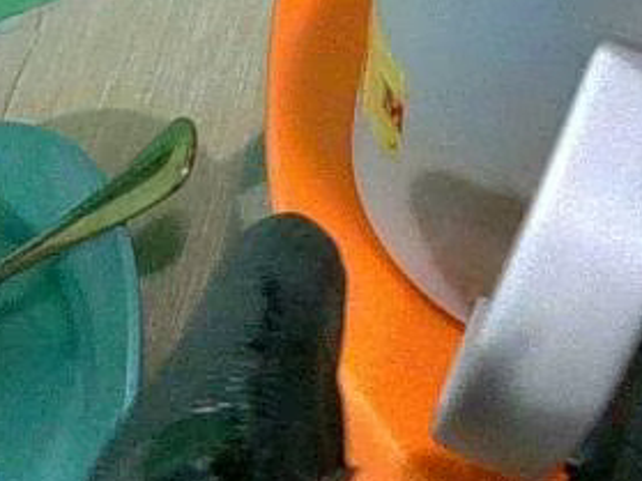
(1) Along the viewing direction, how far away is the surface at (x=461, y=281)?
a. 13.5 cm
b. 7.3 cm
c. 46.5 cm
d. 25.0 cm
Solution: a.
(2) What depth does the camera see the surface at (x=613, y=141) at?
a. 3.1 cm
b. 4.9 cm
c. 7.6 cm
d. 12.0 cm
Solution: c.
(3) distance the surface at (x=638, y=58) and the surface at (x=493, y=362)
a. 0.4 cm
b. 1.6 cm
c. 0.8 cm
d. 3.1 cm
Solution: d.
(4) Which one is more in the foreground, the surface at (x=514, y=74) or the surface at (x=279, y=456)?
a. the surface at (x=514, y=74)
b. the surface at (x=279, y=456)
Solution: b.
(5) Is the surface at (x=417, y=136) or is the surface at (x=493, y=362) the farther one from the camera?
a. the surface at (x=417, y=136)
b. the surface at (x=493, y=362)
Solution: a.
